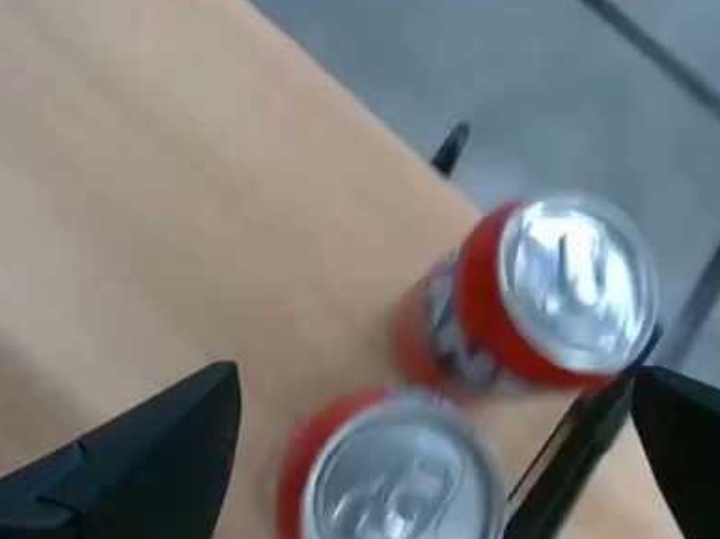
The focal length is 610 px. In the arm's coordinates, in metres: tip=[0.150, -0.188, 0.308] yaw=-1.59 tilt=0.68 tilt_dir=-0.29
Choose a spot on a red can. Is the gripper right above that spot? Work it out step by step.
Red can: at (526, 312)
Spot straight below the gripper: (389, 412)
Error right in the image: about 0.039 m
Error up in the image: about 0.029 m
Image right, in the arm's axes = (cos(yaw), sin(yaw)) = (cos(-1.59), sin(-1.59)) = (-0.019, -1.000)
Image up, in the arm's axes = (-sin(yaw), cos(yaw)) = (1.000, -0.019)
Move = error right * image right + error up * image up = 0.039 * (-0.019, -1.000) + 0.029 * (1.000, -0.019) = (0.028, -0.040) m
New position = tip + move = (0.150, -0.188) + (0.028, -0.040) = (0.178, -0.228) m
Length of the move = sqrt(0.028^2 + (-0.040)^2) = 0.049 m
Lined up (within 0.02 m)? 0.049 >= 0.02, so no
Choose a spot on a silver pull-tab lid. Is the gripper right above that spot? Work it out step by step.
Silver pull-tab lid: at (577, 263)
Spot straight below the gripper: (389, 412)
Error right in the image: about 0.056 m
Error up in the image: about 0.044 m
Image right, in the arm's axes = (cos(yaw), sin(yaw)) = (cos(-1.59), sin(-1.59)) = (-0.019, -1.000)
Image up, in the arm's axes = (-sin(yaw), cos(yaw)) = (1.000, -0.019)
Move = error right * image right + error up * image up = 0.056 * (-0.019, -1.000) + 0.044 * (1.000, -0.019) = (0.043, -0.057) m
New position = tip + move = (0.150, -0.188) + (0.043, -0.057) = (0.193, -0.245) m
Length of the move = sqrt(0.043^2 + (-0.057)^2) = 0.071 m
Lined up (within 0.02 m)? 0.071 >= 0.02, so no
